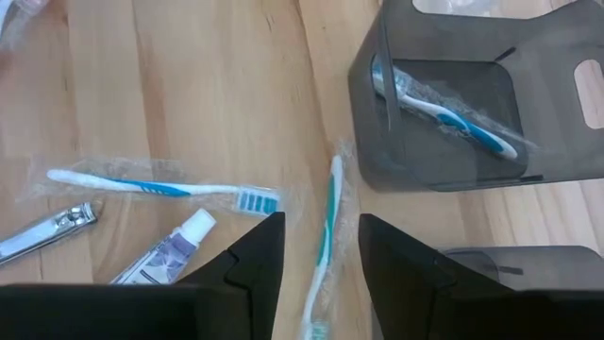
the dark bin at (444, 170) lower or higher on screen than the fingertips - Higher
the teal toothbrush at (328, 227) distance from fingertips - 133 mm
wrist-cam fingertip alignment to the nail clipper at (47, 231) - Left by 174 mm, down by 50 mm
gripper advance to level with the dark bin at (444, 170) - 161 mm
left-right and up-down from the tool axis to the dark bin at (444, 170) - Right by 119 mm, down by 39 mm
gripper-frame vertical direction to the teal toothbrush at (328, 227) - Down
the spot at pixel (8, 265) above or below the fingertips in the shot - Below
